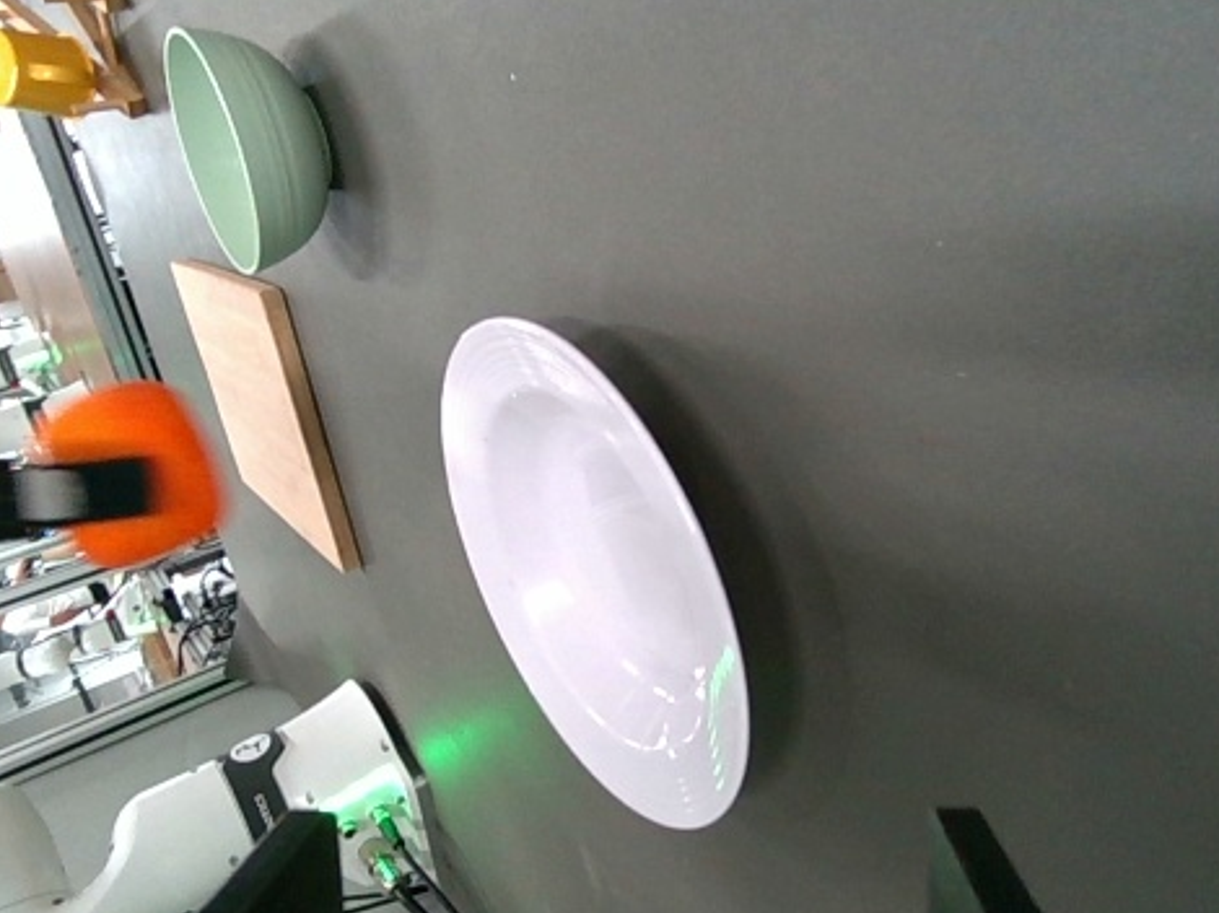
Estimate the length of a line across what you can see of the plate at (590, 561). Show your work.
True size ~ 21.3 cm
Edge pixels: (473, 326), (718, 816)
Size in the image = sqrt((718 - 473)**2 + (816 - 326)**2) = 548 px
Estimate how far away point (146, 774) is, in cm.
132.6
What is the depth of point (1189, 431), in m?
0.213
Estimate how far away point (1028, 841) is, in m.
0.294
